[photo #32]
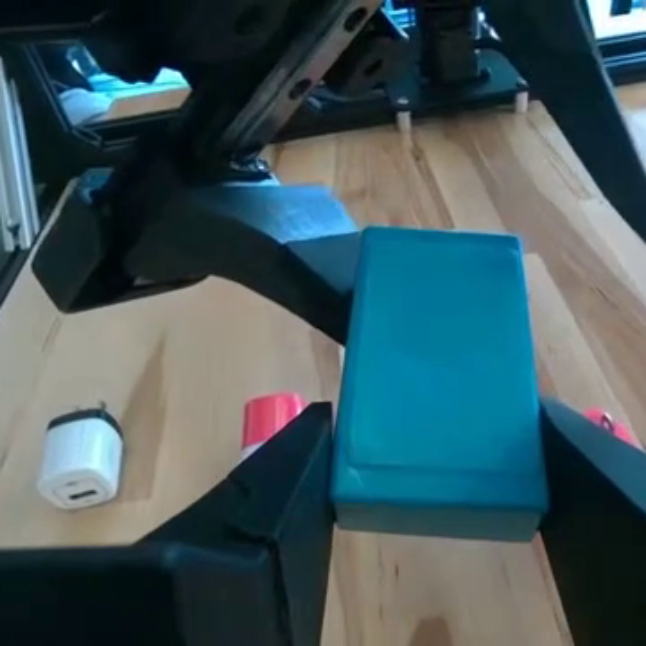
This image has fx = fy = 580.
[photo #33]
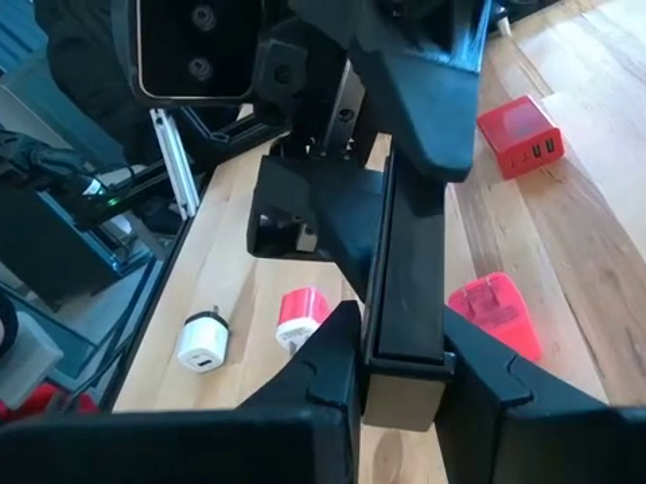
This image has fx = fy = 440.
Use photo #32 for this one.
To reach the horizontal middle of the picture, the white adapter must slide right.
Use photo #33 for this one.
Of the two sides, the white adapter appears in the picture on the left.
